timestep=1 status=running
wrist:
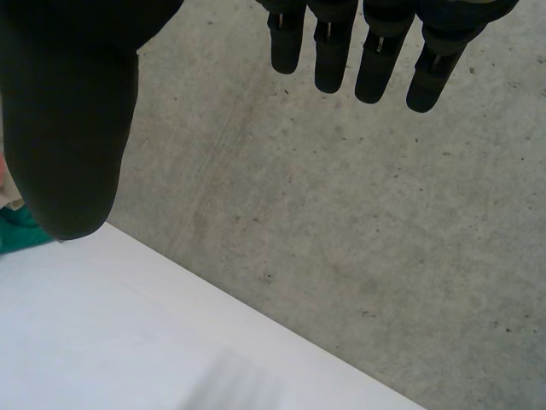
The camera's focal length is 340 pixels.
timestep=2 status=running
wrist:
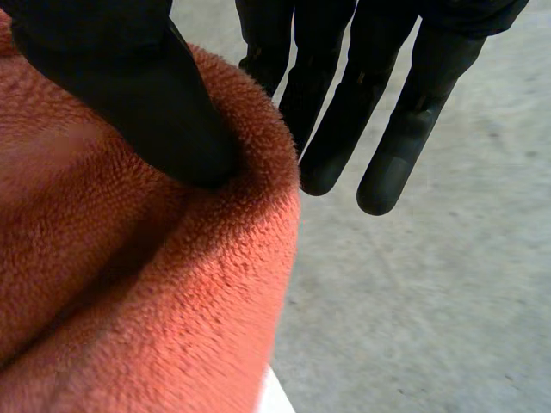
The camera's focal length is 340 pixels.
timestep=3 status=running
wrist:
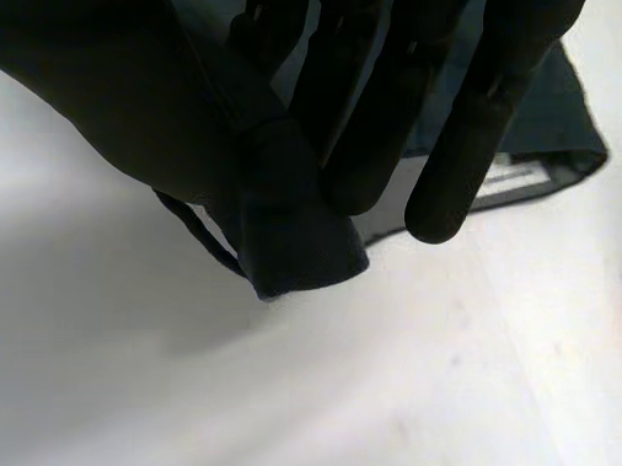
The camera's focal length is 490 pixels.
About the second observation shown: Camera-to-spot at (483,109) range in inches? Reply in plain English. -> I'd estimate 22.2in.
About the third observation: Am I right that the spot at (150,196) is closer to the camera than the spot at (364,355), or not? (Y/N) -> Y
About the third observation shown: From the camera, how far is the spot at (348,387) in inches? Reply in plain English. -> 9.8in, roughly.
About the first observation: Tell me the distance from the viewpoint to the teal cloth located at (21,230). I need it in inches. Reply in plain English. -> The camera is 20.4in from the teal cloth located at (21,230).
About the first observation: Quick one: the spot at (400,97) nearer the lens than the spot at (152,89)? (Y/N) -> Y
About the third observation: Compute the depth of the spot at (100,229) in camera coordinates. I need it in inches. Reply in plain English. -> Depth: 8.0in.
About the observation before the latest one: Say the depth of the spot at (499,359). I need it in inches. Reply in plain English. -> I'd estimate 22.7in.
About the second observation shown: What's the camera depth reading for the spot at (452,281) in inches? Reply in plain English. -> Looks like 23.2in.
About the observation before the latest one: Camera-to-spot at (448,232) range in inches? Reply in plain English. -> 23.2in from the camera.
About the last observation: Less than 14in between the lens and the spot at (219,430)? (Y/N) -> Y
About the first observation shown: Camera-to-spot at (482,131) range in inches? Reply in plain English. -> Maybe 23.5in.
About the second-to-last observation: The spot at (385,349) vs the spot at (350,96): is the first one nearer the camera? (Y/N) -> N
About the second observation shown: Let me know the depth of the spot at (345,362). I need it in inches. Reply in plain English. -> Estimated at 25.5in.
